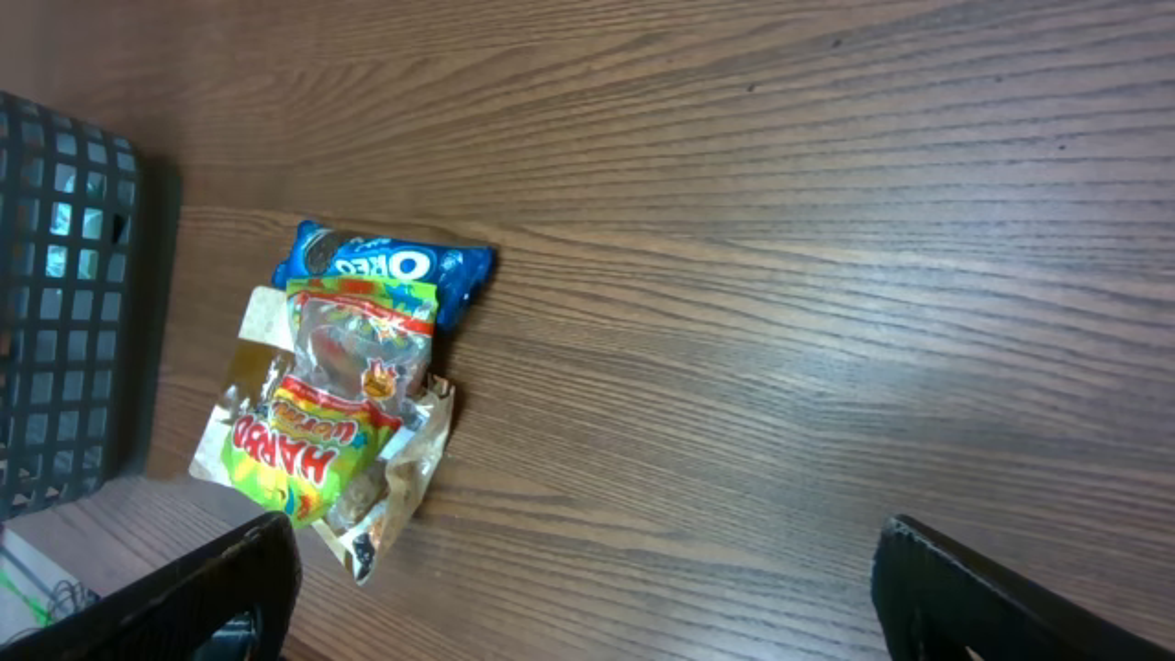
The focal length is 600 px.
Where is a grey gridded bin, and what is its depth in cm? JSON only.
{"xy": [87, 235], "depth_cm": 52.0}
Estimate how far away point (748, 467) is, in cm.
31.6
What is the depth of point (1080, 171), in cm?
25.5
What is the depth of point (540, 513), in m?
0.38
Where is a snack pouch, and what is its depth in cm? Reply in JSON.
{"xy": [333, 254], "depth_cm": 42.4}
